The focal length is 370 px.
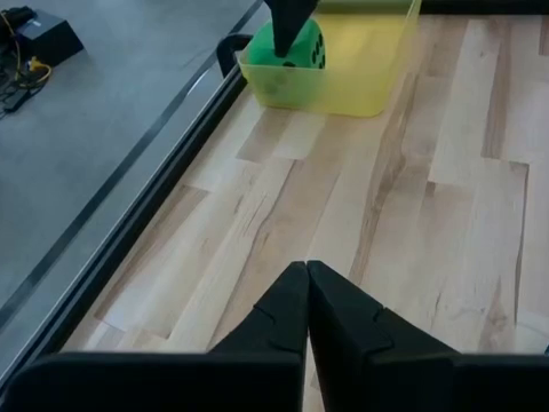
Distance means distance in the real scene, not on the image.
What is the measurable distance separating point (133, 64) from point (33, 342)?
2635mm

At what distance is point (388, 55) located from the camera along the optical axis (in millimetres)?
513

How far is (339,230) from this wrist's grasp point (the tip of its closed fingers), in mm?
255

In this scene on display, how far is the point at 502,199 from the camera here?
0.342 m

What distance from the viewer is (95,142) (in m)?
2.127

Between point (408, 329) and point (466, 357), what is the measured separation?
31 mm

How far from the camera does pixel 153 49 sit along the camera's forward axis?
2.663 m

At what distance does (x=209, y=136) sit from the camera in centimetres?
48.4

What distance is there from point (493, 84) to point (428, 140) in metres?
0.121

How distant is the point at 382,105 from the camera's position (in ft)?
1.428

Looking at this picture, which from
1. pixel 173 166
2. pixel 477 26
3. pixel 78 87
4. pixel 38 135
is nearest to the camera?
pixel 173 166

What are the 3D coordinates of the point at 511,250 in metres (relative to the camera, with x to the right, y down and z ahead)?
(0.201, 0.037, 0.312)

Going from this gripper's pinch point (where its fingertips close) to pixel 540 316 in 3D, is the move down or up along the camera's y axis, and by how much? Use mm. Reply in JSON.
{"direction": "down", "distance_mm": 63}

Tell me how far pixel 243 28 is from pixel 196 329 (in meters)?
2.637

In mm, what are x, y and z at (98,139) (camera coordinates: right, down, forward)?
(-1021, -388, 2143)

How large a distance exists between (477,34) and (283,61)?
0.280 metres

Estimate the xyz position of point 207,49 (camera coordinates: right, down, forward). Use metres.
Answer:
(-0.455, -1.058, 2.513)

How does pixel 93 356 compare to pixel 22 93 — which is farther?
pixel 22 93

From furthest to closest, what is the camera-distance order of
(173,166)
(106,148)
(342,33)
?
(106,148) → (342,33) → (173,166)

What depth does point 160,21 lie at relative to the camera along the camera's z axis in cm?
292.9

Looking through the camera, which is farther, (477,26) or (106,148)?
(106,148)

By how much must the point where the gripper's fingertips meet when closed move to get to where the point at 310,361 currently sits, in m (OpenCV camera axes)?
(0.019, 0.102, 0.180)

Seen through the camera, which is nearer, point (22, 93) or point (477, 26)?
point (477, 26)

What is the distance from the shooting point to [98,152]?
2059 mm

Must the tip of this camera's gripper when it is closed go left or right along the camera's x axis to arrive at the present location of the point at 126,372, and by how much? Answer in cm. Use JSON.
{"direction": "left", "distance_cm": 2.4}

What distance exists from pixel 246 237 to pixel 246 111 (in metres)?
0.202

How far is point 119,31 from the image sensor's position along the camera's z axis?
2.957 m
